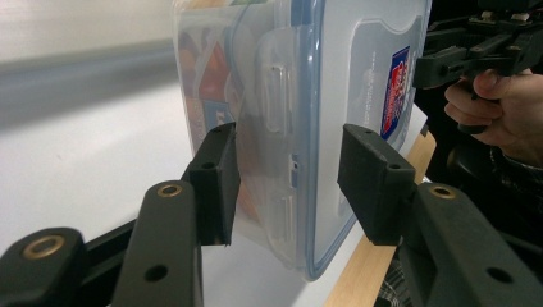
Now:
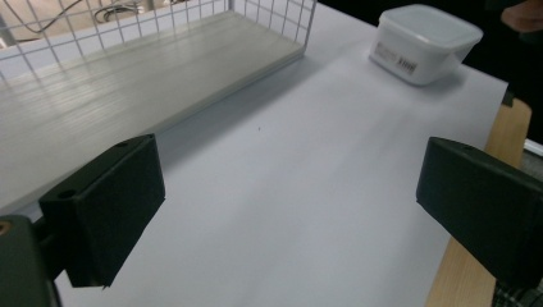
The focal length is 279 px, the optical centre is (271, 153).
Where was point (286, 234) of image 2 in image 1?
hidden
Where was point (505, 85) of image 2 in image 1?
[425, 118]
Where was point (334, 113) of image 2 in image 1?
hidden
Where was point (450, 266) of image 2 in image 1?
[360, 253]
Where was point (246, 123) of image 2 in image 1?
hidden
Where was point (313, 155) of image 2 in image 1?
hidden
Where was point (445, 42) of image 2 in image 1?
hidden
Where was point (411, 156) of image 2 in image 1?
hidden
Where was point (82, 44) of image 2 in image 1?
out of view
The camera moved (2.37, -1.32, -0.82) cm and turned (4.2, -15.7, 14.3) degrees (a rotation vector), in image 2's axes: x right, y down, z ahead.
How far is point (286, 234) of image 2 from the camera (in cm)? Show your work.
In image 1: hidden, so can't triangulate
Depth ≈ 21.7 cm
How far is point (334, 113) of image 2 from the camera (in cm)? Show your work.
In image 1: hidden, so can't triangulate
Depth ≈ 32.7 cm
